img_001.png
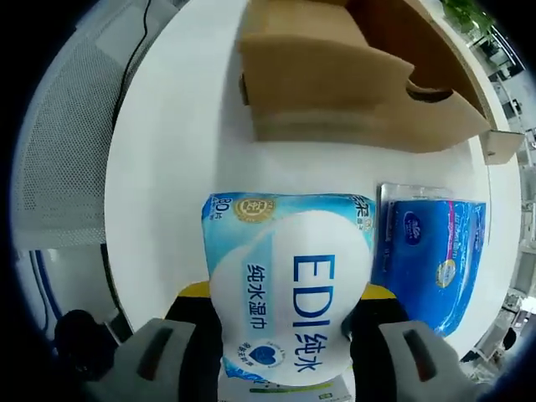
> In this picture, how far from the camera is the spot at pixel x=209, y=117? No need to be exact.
0.12m
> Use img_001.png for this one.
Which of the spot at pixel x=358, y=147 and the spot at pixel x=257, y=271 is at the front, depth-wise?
the spot at pixel x=257, y=271
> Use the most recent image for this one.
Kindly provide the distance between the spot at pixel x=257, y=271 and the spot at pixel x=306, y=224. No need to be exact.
0.03m
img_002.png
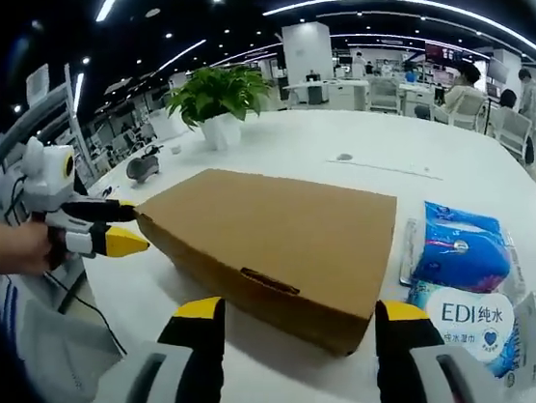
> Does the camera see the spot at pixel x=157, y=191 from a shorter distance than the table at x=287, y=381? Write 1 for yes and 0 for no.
0
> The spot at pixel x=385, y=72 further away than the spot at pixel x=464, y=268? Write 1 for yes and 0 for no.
1
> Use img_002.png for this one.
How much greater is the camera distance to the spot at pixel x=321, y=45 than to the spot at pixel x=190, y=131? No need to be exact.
2.85m
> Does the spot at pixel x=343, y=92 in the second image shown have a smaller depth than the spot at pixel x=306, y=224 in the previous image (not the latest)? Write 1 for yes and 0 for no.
0
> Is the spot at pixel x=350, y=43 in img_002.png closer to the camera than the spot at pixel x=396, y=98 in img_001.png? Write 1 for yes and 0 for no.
0
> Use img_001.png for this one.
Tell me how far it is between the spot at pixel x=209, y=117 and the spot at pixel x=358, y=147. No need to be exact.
0.12m
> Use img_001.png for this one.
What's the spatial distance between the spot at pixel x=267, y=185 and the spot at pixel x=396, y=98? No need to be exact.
0.10m
